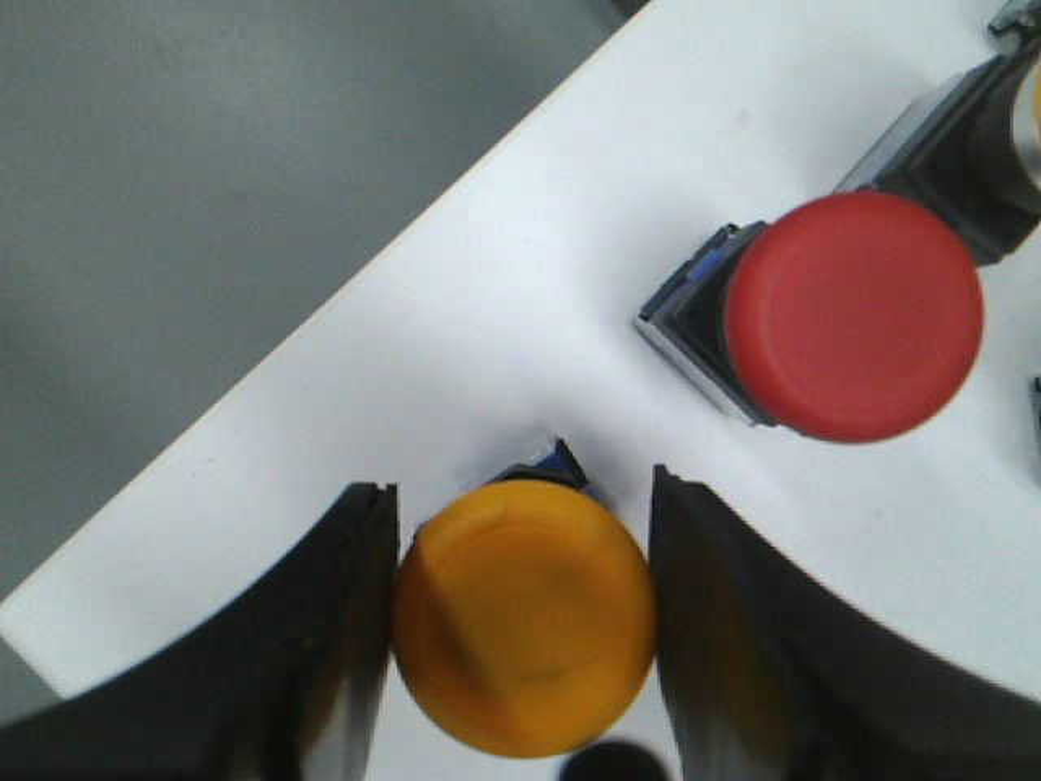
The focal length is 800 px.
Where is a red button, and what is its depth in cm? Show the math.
Pixel: (854, 316)
Opposite edges: (764, 408), (946, 226)
Size in the image = √((946 − 764)² + (408 − 226)²) = 257 px
Physical size ≈ 3.8 cm
Distance from the camera = focal length × physical size ÷ size in the image = 800 × 3.8 ÷ 257 = 11.8 cm
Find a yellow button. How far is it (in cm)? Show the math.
Pixel: (526, 593)
Opposite edges: (394, 619), (654, 619)
Size in the image = 654 − 394 = 260 px
Physical size ≈ 3.8 cm
Distance from the camera = focal length × physical size ÷ size in the image = 800 × 3.8 ÷ 260 = 11.7 cm
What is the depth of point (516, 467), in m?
0.18
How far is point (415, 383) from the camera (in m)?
0.19
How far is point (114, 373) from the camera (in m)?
0.96
